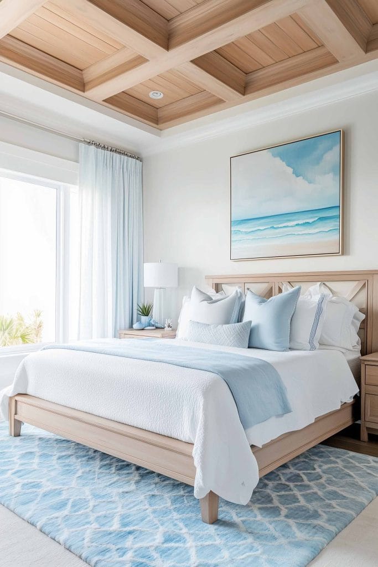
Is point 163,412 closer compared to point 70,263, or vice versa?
point 163,412

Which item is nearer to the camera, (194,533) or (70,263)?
(194,533)

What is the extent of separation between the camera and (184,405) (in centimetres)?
221

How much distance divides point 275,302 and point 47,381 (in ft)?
5.64

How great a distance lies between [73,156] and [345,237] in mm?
2840

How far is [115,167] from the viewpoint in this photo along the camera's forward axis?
16.5 ft

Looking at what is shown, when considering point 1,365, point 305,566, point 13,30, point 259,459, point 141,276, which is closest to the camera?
point 305,566

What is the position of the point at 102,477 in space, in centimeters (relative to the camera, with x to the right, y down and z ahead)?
(-50, 111, 258)

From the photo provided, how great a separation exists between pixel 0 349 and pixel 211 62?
3.13m

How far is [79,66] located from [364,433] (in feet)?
12.2

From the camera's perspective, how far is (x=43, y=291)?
4594 mm

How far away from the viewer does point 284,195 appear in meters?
4.12

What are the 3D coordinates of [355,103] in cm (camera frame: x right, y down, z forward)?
(139, -150, 375)

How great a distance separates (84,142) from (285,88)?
2145mm

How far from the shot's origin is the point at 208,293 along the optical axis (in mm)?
4516

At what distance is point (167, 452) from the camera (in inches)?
89.0

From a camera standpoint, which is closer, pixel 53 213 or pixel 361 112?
pixel 361 112

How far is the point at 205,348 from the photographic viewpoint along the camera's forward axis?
10.5 ft

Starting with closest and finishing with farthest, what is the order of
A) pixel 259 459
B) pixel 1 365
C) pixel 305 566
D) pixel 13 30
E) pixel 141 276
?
1. pixel 305 566
2. pixel 259 459
3. pixel 13 30
4. pixel 1 365
5. pixel 141 276

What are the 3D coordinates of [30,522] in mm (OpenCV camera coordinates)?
(-734, 1109, 2080)

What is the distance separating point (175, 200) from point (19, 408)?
282 cm

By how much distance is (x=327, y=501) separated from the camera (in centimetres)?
227

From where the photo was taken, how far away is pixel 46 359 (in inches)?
123
